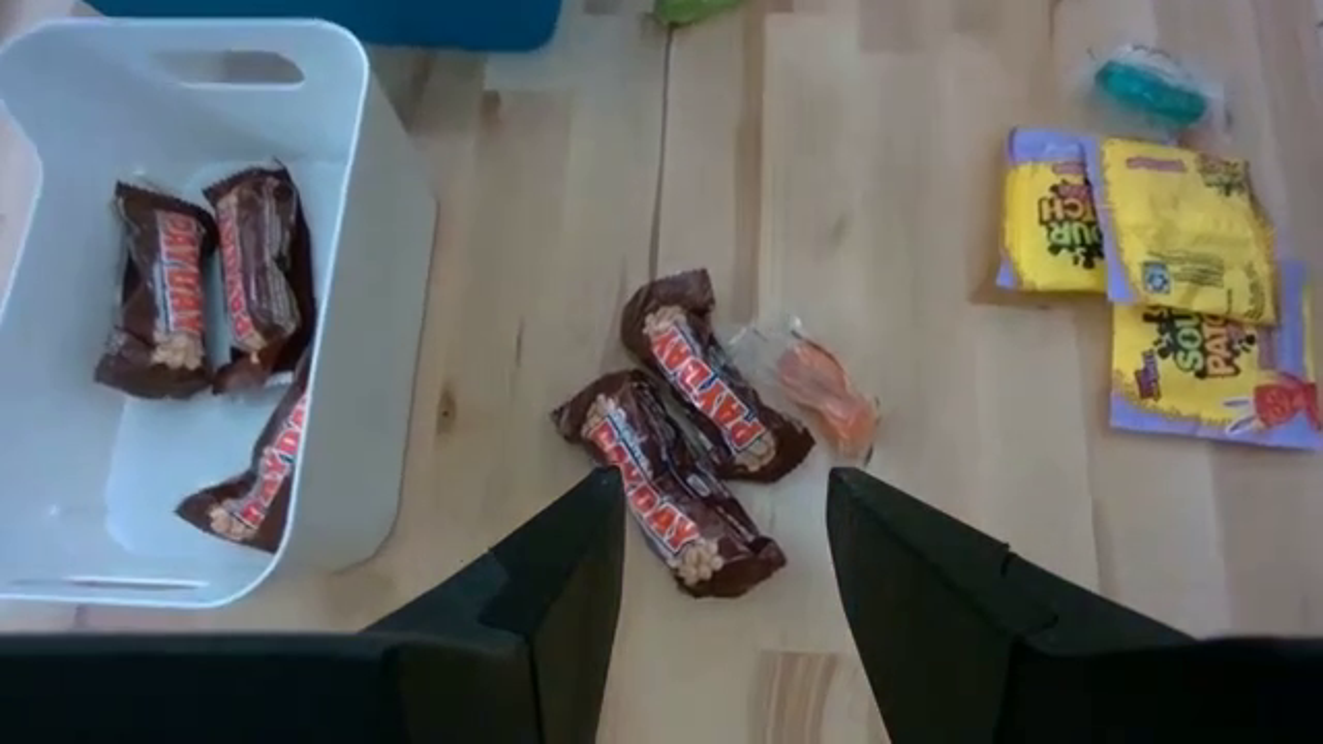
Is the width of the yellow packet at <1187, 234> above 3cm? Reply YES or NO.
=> YES
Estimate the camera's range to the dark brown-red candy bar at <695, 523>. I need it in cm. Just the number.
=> 24.1
